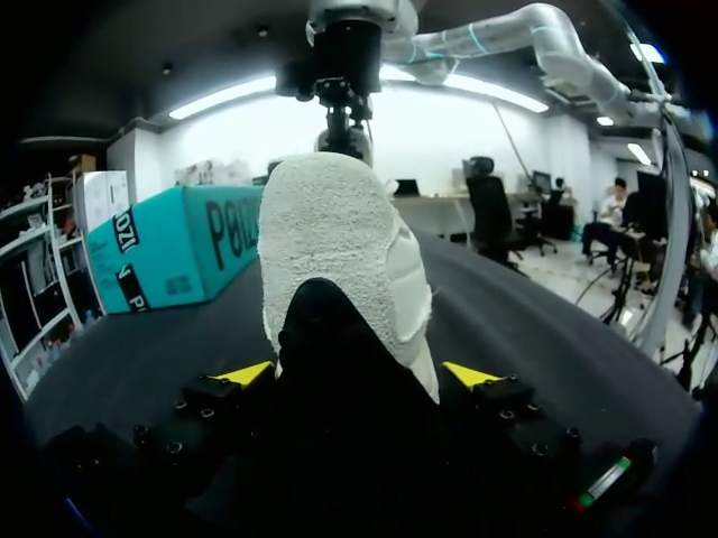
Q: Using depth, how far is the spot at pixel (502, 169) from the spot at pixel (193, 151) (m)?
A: 4.74 m
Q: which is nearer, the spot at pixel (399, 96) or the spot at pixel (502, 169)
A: the spot at pixel (399, 96)
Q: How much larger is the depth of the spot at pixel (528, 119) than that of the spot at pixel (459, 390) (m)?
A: 2.70 m
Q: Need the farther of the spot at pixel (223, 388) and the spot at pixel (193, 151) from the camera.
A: the spot at pixel (193, 151)
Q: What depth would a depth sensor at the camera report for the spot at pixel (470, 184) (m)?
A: 1.71 m
